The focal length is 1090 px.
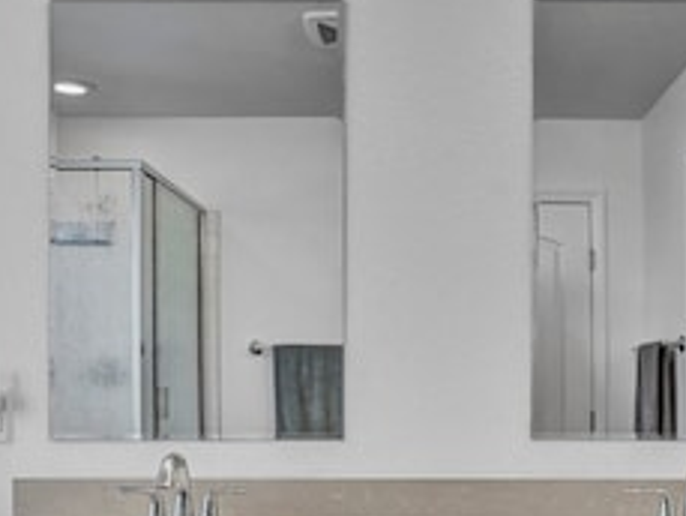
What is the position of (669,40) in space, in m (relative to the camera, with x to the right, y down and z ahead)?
(0.65, -0.43, 2.18)

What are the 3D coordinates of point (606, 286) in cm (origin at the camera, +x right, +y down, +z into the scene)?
(52, 6, 212)

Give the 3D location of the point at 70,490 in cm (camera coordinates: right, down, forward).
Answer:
(-53, 46, 216)

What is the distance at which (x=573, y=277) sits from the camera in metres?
2.13

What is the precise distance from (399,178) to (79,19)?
27.8 inches

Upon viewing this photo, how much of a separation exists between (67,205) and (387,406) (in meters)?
0.75

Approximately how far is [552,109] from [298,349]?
27.2 inches

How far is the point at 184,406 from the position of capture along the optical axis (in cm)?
218

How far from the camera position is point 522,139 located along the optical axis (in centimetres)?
217

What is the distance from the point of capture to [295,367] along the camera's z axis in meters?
2.16

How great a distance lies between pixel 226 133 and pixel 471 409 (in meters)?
0.73

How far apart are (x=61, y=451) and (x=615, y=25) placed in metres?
1.38

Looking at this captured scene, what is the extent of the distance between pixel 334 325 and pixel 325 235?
0.18m

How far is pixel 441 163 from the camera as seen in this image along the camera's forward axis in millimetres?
2187

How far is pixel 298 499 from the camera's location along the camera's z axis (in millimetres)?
2124

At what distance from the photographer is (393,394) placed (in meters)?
2.15

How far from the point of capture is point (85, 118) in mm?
2262

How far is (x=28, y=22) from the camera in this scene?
7.53ft
